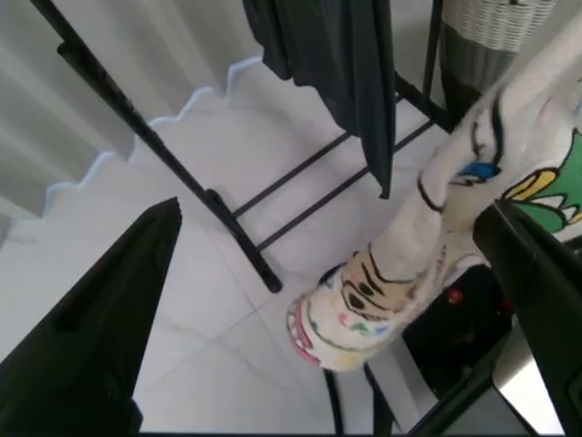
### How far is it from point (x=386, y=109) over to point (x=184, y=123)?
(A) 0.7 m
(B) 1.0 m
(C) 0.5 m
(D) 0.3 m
B

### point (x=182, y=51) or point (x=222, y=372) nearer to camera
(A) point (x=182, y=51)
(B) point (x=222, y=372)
B

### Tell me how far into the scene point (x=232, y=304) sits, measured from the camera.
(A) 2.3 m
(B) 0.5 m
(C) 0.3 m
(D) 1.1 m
D

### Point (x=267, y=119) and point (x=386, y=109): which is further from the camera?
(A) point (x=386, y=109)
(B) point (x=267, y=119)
B

